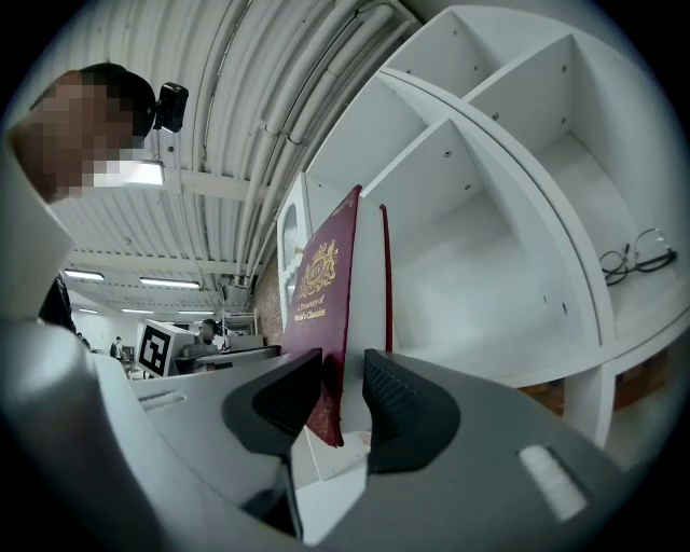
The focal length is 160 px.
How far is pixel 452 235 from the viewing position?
0.36 metres

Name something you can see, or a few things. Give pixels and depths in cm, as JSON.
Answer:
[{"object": "book", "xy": [323, 313], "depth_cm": 12.4}]

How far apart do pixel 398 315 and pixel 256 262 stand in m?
2.28

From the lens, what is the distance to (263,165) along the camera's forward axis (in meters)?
0.98

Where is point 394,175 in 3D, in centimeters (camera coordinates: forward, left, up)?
(23.9, -8.2, 16.1)

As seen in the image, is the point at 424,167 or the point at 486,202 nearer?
the point at 424,167

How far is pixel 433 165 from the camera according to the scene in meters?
0.23

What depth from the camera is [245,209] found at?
1.33 meters

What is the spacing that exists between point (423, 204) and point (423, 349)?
1.218ft

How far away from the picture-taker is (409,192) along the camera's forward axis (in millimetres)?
283

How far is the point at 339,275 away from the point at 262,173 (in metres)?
1.34

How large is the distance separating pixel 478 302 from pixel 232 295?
182.88 inches

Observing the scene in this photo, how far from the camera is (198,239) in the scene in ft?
6.44

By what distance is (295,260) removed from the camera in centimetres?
48.0

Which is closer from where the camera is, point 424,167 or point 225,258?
point 424,167

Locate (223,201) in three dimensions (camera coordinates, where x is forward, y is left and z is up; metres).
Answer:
(1.563, 1.406, 0.840)

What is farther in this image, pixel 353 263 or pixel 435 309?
pixel 435 309

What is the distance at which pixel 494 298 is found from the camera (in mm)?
277
